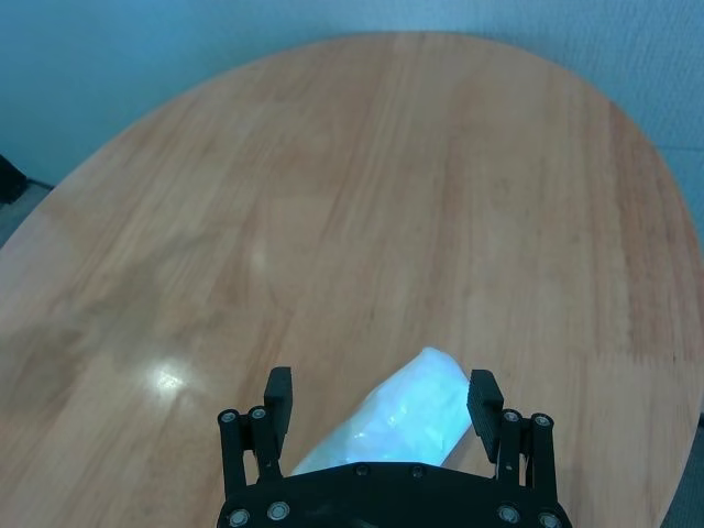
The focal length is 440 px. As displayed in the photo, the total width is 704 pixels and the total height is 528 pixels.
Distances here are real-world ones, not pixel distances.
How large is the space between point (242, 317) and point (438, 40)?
33.8 centimetres

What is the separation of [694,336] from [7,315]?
508 millimetres

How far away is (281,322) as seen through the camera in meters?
0.293

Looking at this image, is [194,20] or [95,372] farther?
[194,20]

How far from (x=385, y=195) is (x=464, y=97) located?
0.122 meters

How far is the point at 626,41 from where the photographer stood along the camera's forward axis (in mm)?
370

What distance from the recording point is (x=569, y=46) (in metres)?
0.395

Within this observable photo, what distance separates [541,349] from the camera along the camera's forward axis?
0.233 meters

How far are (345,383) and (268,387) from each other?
4.31 inches

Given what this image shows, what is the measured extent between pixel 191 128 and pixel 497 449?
46.1cm

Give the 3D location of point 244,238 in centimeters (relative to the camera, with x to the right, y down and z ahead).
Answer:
(-8.7, -2.3, 35.2)

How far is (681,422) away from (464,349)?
0.103m

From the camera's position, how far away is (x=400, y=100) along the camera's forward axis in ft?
1.303

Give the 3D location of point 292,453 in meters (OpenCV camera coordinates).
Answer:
(-0.033, 0.104, 0.240)

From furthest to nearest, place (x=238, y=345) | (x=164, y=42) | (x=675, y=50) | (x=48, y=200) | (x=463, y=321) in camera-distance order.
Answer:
(x=164, y=42) > (x=48, y=200) > (x=675, y=50) > (x=238, y=345) > (x=463, y=321)

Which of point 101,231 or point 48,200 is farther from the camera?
point 48,200

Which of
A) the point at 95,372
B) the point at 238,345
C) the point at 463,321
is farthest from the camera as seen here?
the point at 95,372

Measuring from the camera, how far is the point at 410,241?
0.986ft

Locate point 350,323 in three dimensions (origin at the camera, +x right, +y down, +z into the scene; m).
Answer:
(-0.001, 0.037, 0.277)

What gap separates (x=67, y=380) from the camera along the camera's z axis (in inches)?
12.55

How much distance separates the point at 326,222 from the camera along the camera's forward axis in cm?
33.5

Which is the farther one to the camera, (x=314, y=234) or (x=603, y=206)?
(x=314, y=234)

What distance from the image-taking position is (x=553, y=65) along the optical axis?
0.364 m
